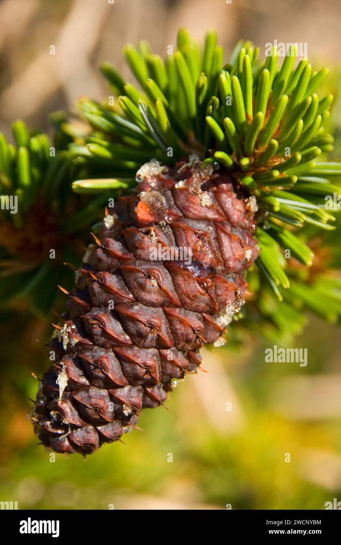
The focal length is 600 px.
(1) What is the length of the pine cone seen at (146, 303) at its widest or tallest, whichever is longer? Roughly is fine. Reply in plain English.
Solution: The true length of the pine cone seen at (146, 303), not its pixel size, is 7 cm.
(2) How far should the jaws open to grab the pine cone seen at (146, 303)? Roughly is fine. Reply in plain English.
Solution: Side to side, the width of the pine cone seen at (146, 303) is about 3 cm.
